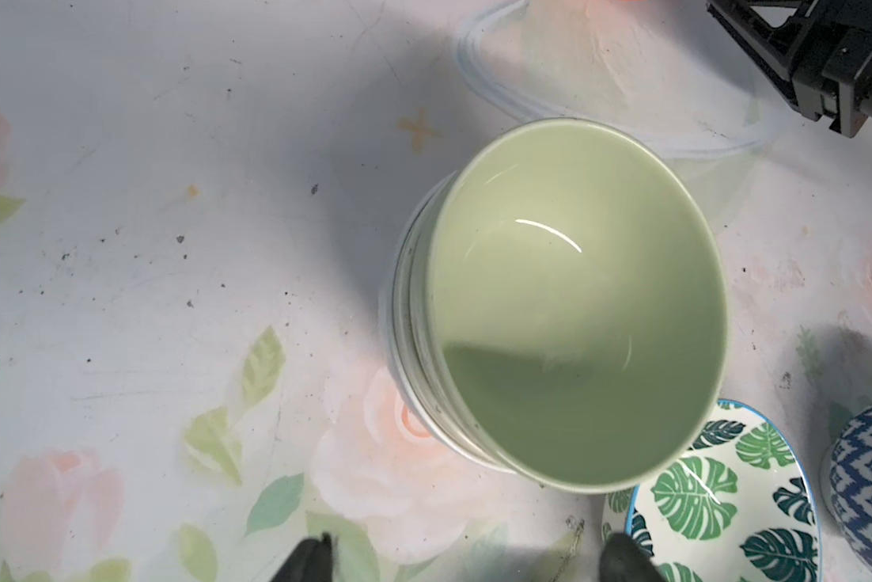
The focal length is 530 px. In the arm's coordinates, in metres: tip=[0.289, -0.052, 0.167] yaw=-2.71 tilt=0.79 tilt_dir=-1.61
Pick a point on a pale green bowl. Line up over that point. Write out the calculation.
Pale green bowl: pixel (569, 298)
Spot straight below the gripper: (319, 438)
Gap right in the picture ≈ 0.090 m
Gap up in the picture ≈ 0.054 m
Picture right, in the arm's axes = (cos(yaw), sin(yaw)) = (cos(-2.71), sin(-2.71)) = (-0.908, -0.418)
Picture up, in the arm's axes = (-sin(yaw), cos(yaw)) = (0.418, -0.908)
Move = gap right × picture right + gap up × picture up = 0.090 × (-0.908, -0.418) + 0.054 × (0.418, -0.908) = (-0.059, -0.087) m
Goal = tip + move = (0.289, -0.052) + (-0.059, -0.087) = (0.230, -0.139) m
Distance to move = √((-0.059)² + (-0.087)²) = 0.105 m
Already lined up (within 0.02 m)? 0.105 ≥ 0.02, so no
